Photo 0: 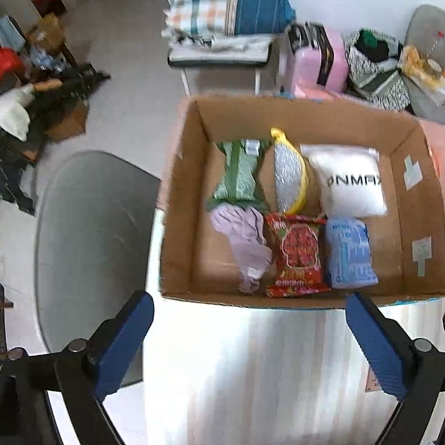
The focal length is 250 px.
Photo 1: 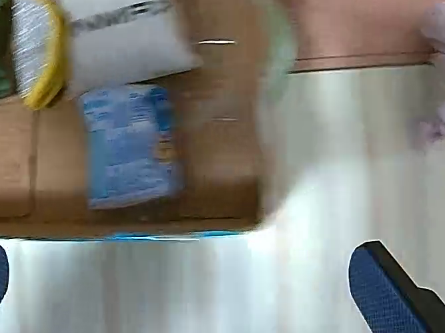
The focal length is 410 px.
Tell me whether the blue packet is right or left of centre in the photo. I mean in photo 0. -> Right.
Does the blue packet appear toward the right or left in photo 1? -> Left.
